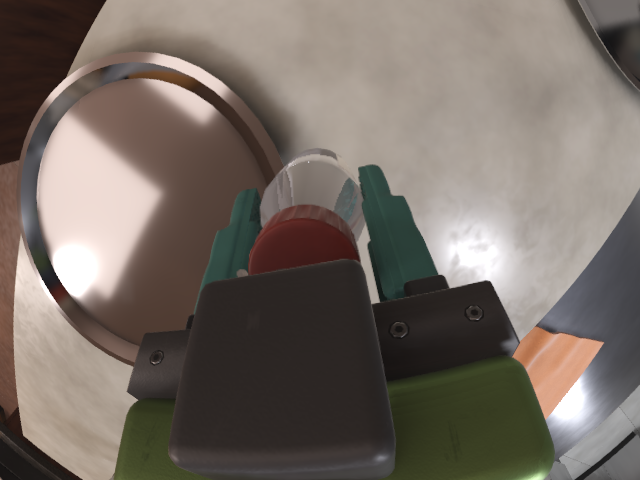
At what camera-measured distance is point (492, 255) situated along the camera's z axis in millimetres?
309

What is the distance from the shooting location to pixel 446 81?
25.2 centimetres

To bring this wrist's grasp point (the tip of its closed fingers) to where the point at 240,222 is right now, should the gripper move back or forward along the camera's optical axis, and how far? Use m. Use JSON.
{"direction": "back", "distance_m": 0.028}

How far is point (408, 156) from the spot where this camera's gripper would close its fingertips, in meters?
0.157

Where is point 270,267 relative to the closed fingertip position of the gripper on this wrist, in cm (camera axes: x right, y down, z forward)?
(-1.0, 2.7, -6.8)

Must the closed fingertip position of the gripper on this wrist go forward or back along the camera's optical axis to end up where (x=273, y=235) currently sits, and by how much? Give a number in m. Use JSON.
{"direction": "back", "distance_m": 0.071}

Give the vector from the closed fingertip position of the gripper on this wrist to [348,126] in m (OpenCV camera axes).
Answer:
(0.029, -0.080, 0.113)

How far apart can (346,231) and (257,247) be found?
0.025 metres

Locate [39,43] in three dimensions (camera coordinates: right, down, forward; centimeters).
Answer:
(-96.7, -67.7, 66.3)

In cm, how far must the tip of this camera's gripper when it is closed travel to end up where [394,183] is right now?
15.2

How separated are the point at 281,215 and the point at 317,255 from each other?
0.62 inches

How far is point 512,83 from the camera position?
247mm

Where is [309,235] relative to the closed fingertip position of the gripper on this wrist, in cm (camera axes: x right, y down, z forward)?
(0.1, 1.8, -7.1)

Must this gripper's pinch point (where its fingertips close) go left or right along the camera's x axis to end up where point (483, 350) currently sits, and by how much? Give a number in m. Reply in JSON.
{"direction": "right", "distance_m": 0.038}

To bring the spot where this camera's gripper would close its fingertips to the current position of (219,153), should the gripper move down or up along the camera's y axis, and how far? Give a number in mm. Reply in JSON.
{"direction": "up", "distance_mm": 60}

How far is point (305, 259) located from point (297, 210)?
0.015 meters

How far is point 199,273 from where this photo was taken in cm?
32.1

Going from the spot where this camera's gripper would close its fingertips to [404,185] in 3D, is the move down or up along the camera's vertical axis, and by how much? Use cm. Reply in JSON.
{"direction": "up", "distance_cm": 3.1}

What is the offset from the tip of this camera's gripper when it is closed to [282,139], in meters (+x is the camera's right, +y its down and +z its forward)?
(-0.030, -0.070, 0.119)

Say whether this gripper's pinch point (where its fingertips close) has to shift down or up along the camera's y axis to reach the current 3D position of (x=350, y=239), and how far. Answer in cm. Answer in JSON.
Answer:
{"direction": "down", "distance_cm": 1.9}
